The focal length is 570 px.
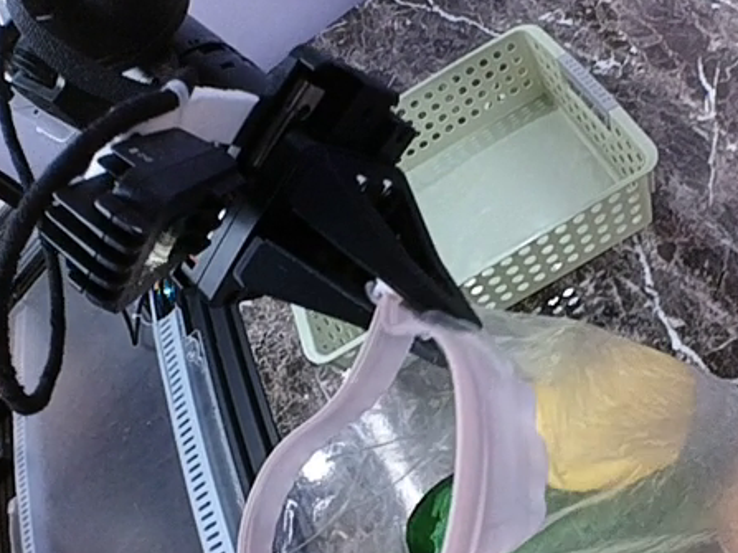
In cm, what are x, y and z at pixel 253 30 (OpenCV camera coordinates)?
(-17.8, -37.0, 79.0)

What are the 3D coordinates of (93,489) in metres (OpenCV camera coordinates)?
(-0.346, 0.257, 0.612)

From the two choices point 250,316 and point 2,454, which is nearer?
point 250,316

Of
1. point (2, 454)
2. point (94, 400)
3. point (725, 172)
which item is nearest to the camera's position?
point (725, 172)

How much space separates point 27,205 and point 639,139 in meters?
0.370

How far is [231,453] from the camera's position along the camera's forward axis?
52.2 cm

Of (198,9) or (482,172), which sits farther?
(198,9)

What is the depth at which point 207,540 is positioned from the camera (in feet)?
1.614

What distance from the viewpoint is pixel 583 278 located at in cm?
42.2

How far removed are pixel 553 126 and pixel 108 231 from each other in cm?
46.8

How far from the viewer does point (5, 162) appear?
77.9 cm

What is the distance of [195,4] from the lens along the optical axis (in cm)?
72.9

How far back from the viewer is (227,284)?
193mm

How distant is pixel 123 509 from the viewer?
57.0cm

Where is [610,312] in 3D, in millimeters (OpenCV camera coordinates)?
(181, 26, 399)

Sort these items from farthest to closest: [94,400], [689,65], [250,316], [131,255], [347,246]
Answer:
[94,400]
[250,316]
[689,65]
[347,246]
[131,255]

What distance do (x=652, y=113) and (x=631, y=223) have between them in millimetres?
132

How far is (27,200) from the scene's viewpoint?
11.0 cm

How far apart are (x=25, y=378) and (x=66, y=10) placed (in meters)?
0.843

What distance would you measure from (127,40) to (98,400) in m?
0.618

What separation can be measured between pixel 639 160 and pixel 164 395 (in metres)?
0.536

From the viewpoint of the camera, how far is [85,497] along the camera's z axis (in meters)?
0.615

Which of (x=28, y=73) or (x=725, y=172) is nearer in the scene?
(x=28, y=73)
